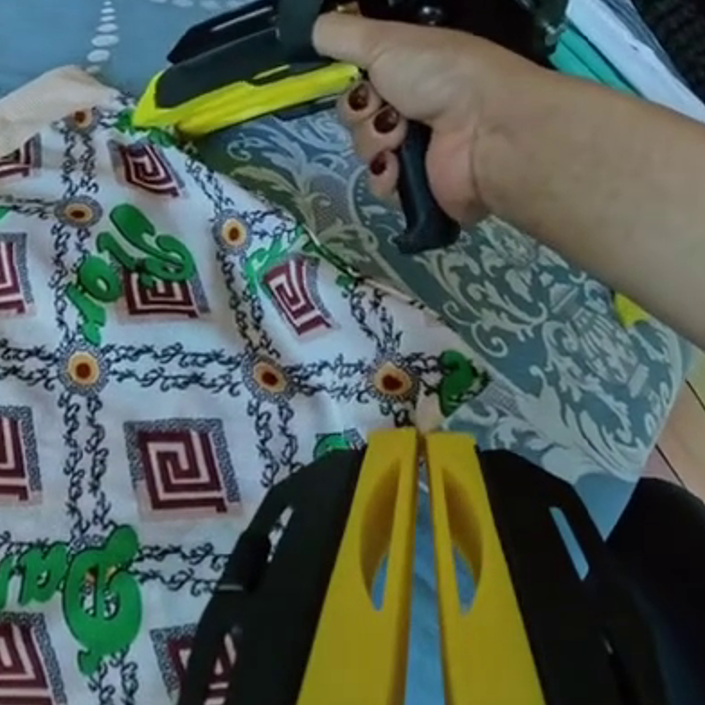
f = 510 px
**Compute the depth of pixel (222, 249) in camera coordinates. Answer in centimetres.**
Seen from the camera, pixel (222, 249) lies at a depth of 36 centimetres.

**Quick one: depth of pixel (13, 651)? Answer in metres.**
Relative to the camera, pixel (13, 651) sits at a depth of 0.20 metres.

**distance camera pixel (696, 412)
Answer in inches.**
The estimated depth of pixel (696, 412) from the camera is 76 inches.

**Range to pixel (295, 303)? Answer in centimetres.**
Relative to the camera, pixel (295, 303) sits at a depth of 36 centimetres.

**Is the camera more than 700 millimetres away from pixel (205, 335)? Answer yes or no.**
No

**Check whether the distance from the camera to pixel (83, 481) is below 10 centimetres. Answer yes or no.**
No

